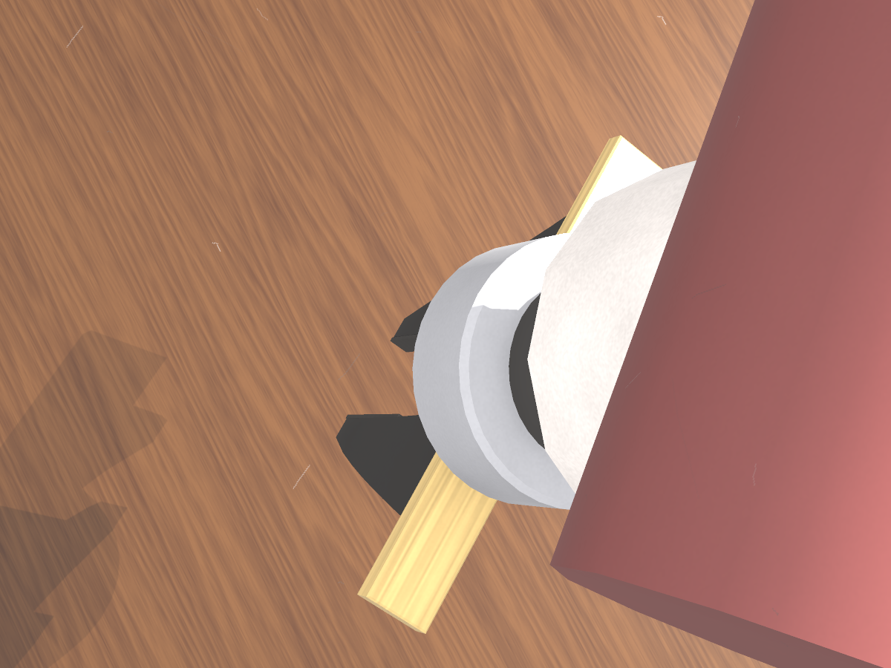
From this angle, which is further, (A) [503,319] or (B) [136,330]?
(B) [136,330]

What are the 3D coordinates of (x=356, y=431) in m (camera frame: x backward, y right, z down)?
(-0.408, -0.024, 0.026)

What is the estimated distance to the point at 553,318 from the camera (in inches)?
10.54

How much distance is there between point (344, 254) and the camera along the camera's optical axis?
1.742 feet

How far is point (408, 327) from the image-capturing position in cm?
42.2

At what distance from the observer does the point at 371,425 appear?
401mm

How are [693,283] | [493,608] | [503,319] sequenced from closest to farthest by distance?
[693,283], [503,319], [493,608]

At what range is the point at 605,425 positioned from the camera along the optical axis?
0.221m

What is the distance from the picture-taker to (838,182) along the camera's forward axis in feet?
0.637

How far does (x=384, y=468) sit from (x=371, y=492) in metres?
0.144

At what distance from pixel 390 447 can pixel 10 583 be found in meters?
0.193

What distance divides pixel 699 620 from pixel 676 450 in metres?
0.031

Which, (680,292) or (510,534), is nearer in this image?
(680,292)

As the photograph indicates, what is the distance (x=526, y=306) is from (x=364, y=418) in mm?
100

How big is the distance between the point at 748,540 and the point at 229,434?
35.4 centimetres

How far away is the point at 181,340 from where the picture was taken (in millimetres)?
525

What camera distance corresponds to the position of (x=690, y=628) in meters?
0.244

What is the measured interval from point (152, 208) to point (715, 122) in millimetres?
336

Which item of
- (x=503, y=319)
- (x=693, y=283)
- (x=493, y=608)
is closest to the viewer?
(x=693, y=283)

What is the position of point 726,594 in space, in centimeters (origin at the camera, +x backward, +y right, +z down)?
(-18.2, 3.3, 3.1)

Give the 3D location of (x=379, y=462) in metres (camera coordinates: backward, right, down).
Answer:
(-0.380, -0.016, 0.032)

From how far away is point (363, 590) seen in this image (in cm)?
33.2
